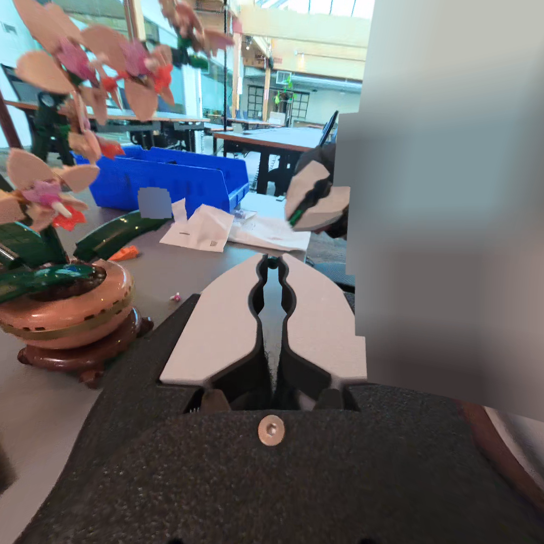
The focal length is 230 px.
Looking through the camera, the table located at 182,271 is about 32.6 centimetres away.
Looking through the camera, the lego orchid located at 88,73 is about 11.3 centimetres away.
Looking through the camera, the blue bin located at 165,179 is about 42.4 centimetres away.
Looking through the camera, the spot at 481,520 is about 3.8 centimetres away.
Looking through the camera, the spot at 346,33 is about 488.3 centimetres away.
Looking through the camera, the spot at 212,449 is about 4.7 centimetres away.
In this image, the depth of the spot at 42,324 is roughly 14.3 centimetres.
